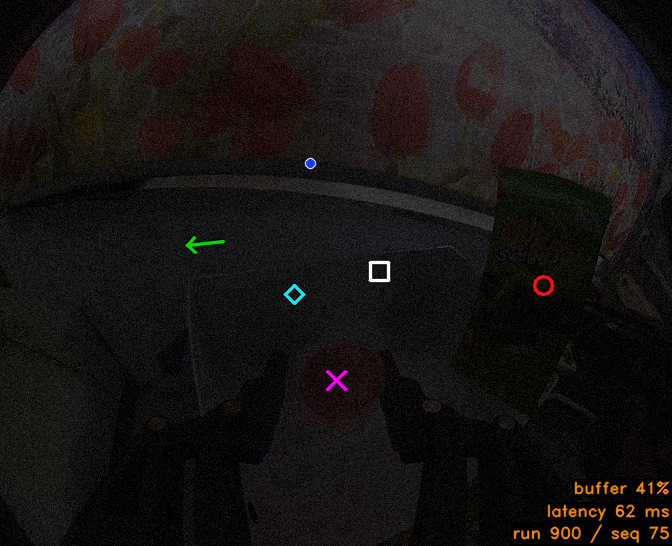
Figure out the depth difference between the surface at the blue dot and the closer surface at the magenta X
12.6 centimetres
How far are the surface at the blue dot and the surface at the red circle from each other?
21.1 centimetres
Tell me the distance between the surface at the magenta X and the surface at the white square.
18.2 centimetres
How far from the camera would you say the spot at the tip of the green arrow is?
32.0 centimetres
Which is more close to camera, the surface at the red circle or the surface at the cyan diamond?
the surface at the red circle
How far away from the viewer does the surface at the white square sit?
26.1 centimetres
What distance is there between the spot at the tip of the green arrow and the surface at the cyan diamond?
20.2 centimetres
